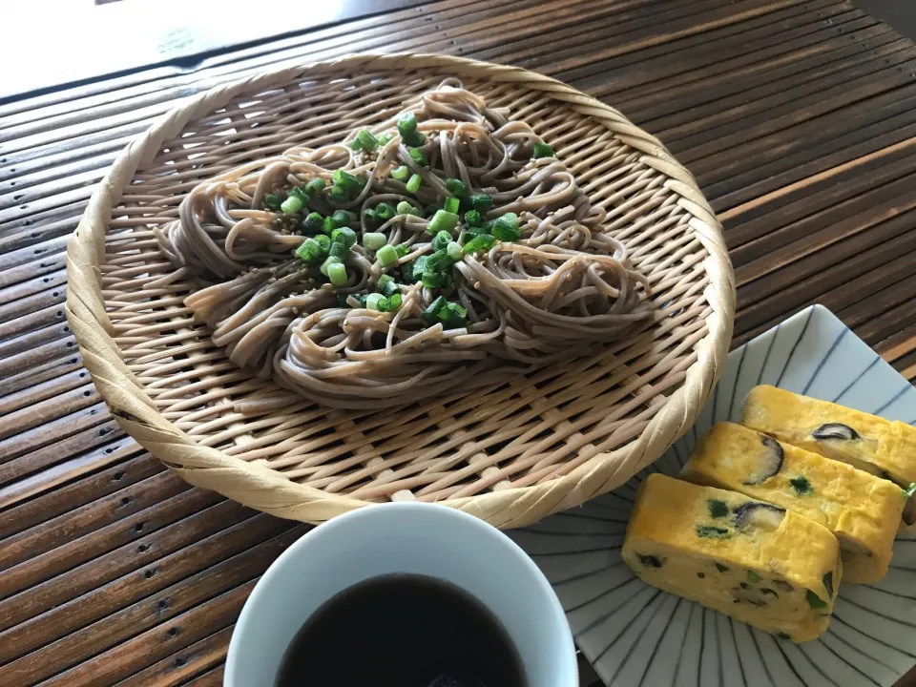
Which sits in front relative to the camera, the rolled omelette slice seen at (734, 556) or the spot at (158, 146)?
rolled omelette slice seen at (734, 556)

From the camera's point of view, is the woven bamboo basket more than 20 cm away?
Yes

Can you tell how far the spot at (418, 421) is from the camera? Use centimeters. Digits only.
33.8

Could you estimate how far the spot at (472, 401) is from the camera? Use centimeters. Digits only.
34.5

What is the depth value of the spot at (638, 225)? Use centimeters. Digits only.
40.1

Straight-line distance, the woven bamboo basket seen at (434, 436) to the rolled omelette slice seen at (734, 556)? Use centimeters. Digits only.
10.2

What is the Euclidean distance between the spot at (418, 421) and the spot at (638, 225)? Use centimeters. Digits only.
13.1

